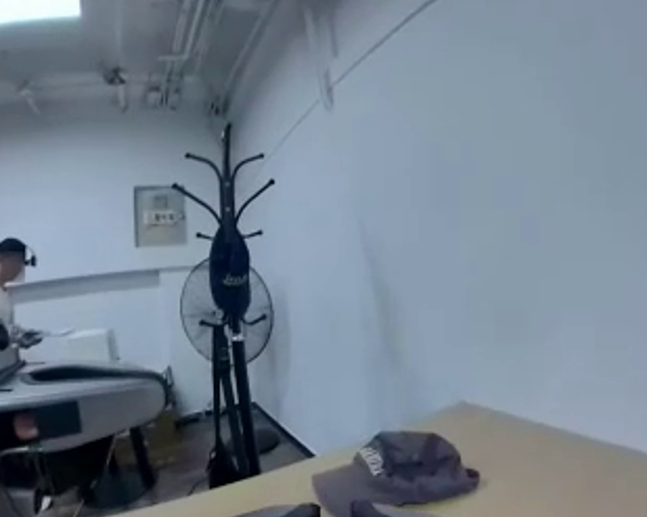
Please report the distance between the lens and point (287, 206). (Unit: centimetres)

Around 235.9 centimetres.

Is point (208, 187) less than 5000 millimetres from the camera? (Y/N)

Y.

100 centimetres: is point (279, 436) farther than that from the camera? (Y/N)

Y.

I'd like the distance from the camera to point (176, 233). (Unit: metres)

Maybe 3.295 metres.

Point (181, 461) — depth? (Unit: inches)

86.4 inches from the camera.

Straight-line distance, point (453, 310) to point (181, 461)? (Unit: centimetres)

Approximately 252.5 centimetres.

